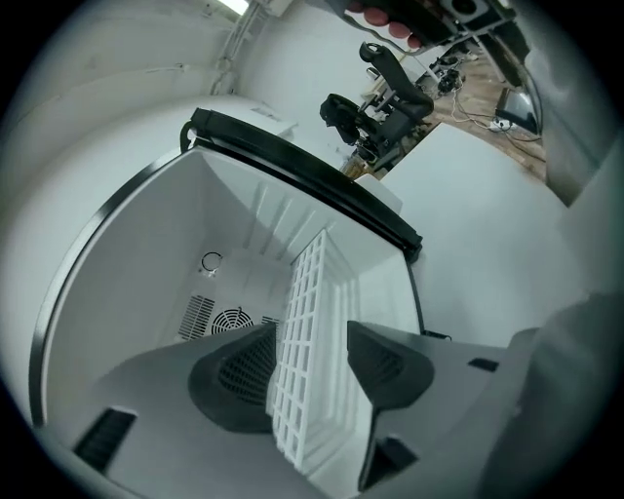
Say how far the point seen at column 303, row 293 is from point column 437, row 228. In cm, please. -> 33.1 cm
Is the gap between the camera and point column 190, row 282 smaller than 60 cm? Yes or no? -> Yes
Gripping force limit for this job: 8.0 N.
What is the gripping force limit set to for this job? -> The gripping force limit is set to 8.0 N.
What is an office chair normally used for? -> Sitting on, usually at a desk
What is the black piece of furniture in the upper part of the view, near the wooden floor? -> An office chair
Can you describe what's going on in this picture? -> A gripper with two dark, textured fingers is reaching into an open, light grey cooler-like box with a white slotted divider or basket inside. The box has vents and a round fan grille at the bottom. In the background there is a black office chair, a white surface and a wooden floor with cables on it.
